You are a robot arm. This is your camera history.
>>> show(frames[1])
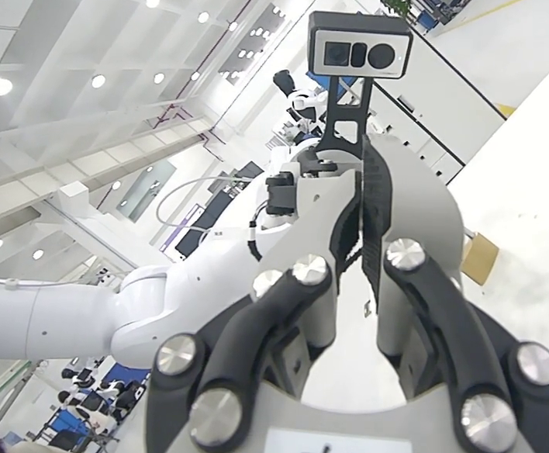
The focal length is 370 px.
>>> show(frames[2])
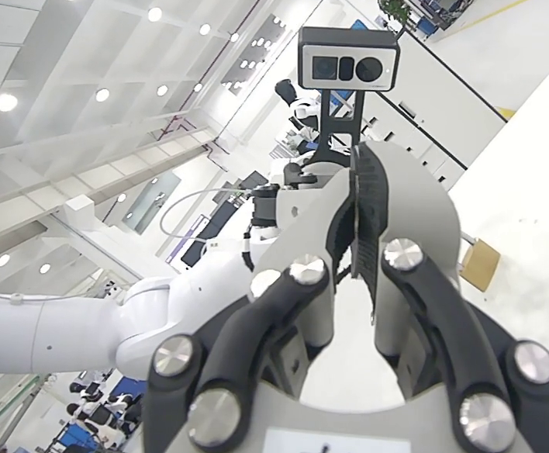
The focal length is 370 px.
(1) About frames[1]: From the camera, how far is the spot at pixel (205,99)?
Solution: The spot at pixel (205,99) sits about 703.0 cm away.
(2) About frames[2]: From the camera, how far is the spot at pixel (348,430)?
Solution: 7.0 cm.
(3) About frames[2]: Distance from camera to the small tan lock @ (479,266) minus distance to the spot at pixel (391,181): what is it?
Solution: Depth difference is 26.0 cm.
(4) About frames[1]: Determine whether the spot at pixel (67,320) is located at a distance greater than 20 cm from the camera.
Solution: Yes.
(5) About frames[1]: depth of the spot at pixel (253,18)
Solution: 620.9 cm or so.
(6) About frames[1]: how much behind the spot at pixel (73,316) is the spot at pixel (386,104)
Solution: Roughly 143.0 cm.
